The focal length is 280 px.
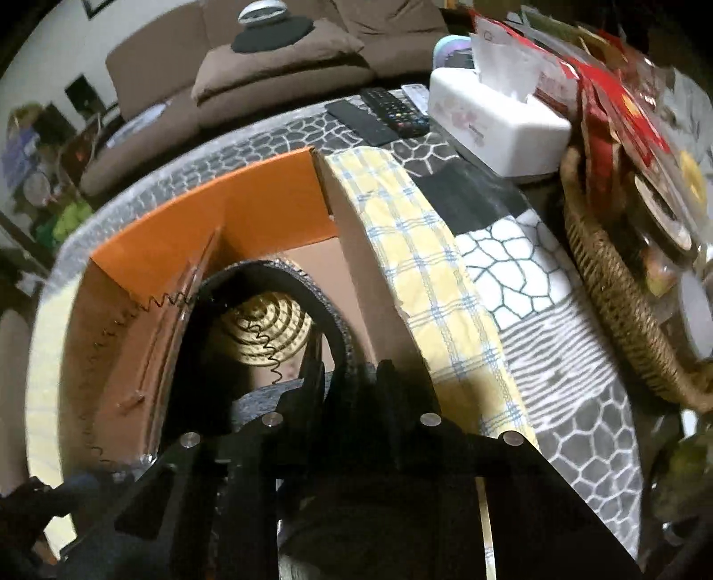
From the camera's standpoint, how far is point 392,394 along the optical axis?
0.097 m

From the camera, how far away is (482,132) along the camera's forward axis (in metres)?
0.228

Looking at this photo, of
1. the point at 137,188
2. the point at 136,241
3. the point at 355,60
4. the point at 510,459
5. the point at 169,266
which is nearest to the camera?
the point at 510,459

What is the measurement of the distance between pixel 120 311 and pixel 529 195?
1.485 feet

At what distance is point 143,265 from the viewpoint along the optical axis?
20.3 cm

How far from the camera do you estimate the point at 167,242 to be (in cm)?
19.6

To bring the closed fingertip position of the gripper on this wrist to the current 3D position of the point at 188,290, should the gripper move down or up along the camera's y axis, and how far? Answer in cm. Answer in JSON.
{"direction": "up", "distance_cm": 4.0}

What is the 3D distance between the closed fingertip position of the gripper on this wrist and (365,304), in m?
0.076

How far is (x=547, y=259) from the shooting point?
20.8 cm

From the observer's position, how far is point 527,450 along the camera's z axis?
0.062 m

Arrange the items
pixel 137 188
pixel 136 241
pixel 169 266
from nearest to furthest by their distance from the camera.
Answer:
pixel 136 241 < pixel 169 266 < pixel 137 188

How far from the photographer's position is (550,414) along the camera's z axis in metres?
0.152

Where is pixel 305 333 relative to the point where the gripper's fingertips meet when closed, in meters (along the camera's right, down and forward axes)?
(-0.033, -0.010, 0.067)

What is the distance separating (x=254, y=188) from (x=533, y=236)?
0.254m

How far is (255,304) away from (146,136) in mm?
962

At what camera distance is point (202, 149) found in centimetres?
40.1

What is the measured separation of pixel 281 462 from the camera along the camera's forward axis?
0.216 ft

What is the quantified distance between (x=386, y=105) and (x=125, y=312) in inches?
17.48

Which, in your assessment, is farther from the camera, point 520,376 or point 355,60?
point 355,60

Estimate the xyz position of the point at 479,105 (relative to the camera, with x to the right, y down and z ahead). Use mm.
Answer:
(135, -198, 210)

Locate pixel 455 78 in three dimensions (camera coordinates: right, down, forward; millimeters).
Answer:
(127, -261, 234)

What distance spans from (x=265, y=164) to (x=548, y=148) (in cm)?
28.7

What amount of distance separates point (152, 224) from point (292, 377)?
0.169m

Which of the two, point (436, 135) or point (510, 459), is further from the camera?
point (436, 135)

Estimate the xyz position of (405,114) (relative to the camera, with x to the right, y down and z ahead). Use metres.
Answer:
(0.079, -0.261, 0.326)

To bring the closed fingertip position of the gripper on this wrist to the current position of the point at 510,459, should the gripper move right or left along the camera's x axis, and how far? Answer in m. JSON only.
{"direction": "right", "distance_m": 0.047}

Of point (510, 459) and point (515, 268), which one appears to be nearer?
point (510, 459)
